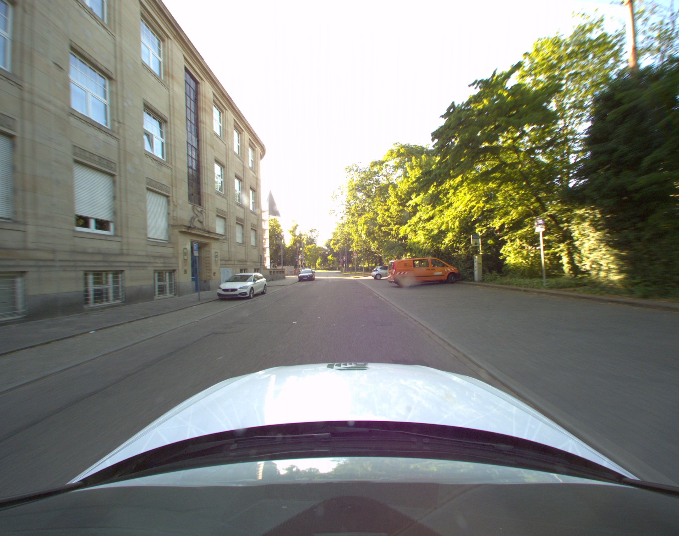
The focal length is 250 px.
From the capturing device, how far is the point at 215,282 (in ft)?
60.7

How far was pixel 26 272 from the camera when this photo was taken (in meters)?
7.84

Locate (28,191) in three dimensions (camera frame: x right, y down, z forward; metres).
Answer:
(-10.04, -2.34, 8.09)

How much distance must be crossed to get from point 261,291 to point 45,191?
9.82m

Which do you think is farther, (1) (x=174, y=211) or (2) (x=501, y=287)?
(1) (x=174, y=211)

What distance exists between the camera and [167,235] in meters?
14.5

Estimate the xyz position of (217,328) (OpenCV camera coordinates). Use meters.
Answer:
(-3.52, 1.70, 7.04)

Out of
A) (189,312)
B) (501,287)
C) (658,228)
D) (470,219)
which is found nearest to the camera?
(658,228)

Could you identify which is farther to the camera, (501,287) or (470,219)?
(470,219)

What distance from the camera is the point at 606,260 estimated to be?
345 inches

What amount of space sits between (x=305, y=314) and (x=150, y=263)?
9547 millimetres

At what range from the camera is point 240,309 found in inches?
413

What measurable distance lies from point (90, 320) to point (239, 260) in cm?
1522

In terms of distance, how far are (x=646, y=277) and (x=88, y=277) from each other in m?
19.0

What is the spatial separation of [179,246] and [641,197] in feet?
64.6

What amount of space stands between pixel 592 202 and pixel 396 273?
34.7ft

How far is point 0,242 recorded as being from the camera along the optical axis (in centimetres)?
742

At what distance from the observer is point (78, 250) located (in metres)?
9.57

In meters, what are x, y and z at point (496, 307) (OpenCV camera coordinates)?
(4.87, 1.29, 8.12)

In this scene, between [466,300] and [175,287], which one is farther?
[175,287]

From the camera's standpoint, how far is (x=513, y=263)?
13841 millimetres

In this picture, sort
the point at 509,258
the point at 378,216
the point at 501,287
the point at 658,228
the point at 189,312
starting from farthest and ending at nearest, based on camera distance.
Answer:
the point at 378,216, the point at 509,258, the point at 501,287, the point at 189,312, the point at 658,228

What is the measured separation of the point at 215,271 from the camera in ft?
60.9
